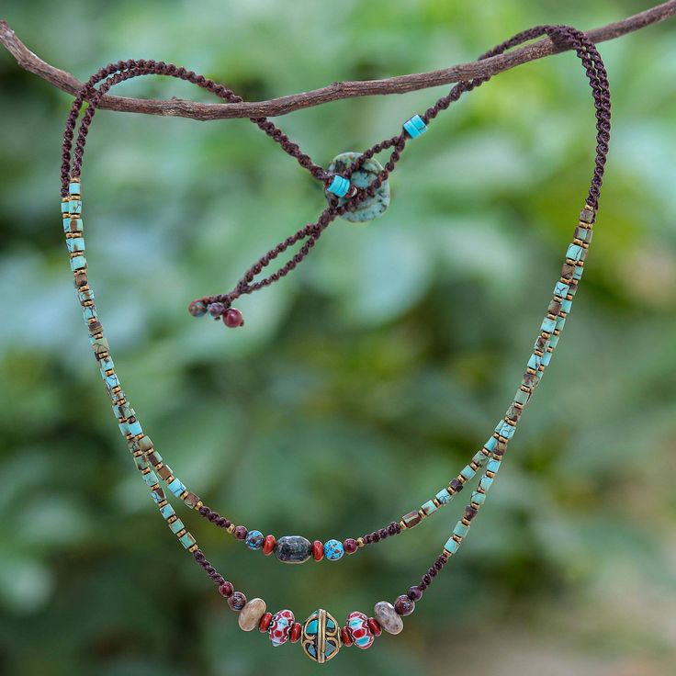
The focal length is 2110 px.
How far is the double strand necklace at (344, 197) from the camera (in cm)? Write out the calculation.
Opposite edges: (583, 33), (245, 631)
Physical size ≈ 19.0 cm
Size in pixels = √((583 - 245)² + (631 - 33)²) = 687 px
Depth = focal length · physical size / size in pixels = 2110 · 19.0 / 687 = 58.4 cm
